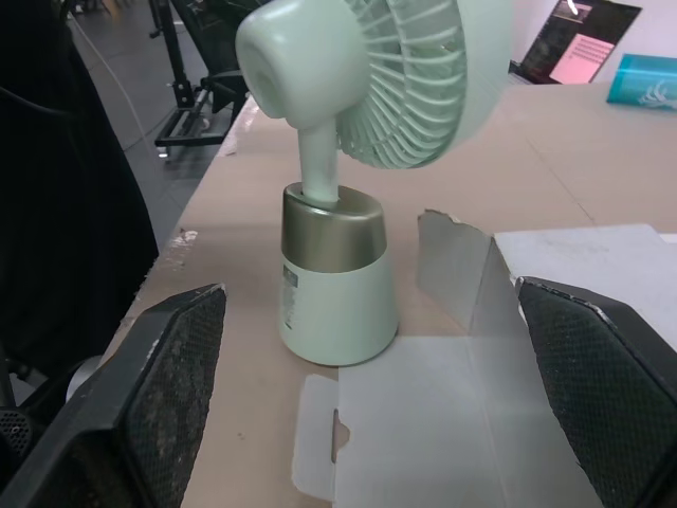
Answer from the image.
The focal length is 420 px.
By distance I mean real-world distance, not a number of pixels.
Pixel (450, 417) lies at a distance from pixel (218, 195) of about 32 centimetres.
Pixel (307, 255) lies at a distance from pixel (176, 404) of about 16 centimetres.
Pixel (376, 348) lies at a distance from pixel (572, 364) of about 19 centimetres.
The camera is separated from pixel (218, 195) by 44 centimetres.
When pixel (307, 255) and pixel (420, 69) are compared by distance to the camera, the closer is pixel (420, 69).
